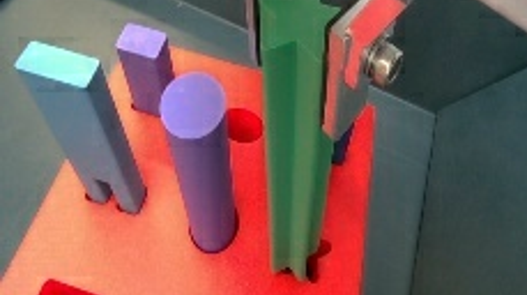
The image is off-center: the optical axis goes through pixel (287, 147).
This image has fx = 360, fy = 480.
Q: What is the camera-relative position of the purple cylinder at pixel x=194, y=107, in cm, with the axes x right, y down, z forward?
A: (-4.6, -1.5, 17.7)
